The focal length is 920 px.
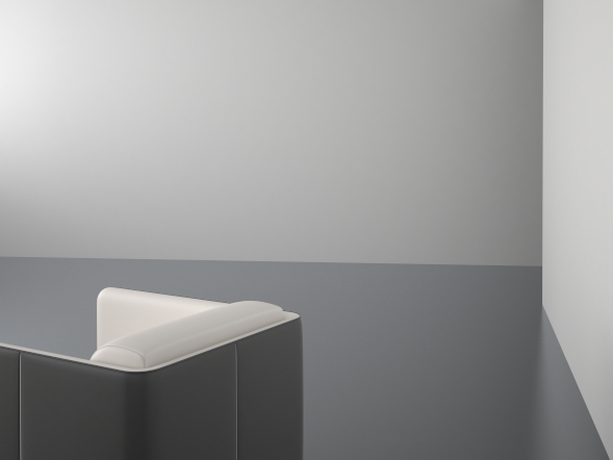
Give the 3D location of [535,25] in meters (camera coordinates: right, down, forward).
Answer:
(1.84, -1.64, 7.15)

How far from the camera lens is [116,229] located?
7.94 meters

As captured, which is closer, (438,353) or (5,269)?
(438,353)

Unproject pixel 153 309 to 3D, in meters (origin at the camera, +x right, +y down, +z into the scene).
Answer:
(-0.53, 0.27, 3.28)

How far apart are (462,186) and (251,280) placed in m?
1.88

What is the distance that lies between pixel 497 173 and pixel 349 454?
4221 millimetres

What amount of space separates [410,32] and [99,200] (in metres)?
2.99

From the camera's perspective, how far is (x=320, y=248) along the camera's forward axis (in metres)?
7.69

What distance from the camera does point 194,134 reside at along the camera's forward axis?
7.72m

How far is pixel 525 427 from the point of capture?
12.6 ft

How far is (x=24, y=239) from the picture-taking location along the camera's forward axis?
8.09m

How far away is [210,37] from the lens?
7.58 m

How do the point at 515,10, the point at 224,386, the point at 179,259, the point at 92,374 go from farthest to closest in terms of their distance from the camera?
the point at 179,259
the point at 515,10
the point at 224,386
the point at 92,374

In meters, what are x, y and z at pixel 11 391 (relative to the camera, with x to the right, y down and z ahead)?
(-0.80, 0.44, 2.63)

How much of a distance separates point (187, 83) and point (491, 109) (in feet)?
8.32

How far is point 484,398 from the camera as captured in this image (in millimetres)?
4210

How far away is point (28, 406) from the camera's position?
2.60 meters

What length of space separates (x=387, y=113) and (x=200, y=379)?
5164mm

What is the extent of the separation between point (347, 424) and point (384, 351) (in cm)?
112

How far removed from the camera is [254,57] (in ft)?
24.8

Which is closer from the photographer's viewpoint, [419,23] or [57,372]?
[57,372]

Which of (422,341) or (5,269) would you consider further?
(5,269)

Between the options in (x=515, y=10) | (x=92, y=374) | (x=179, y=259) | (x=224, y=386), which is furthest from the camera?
(x=179, y=259)
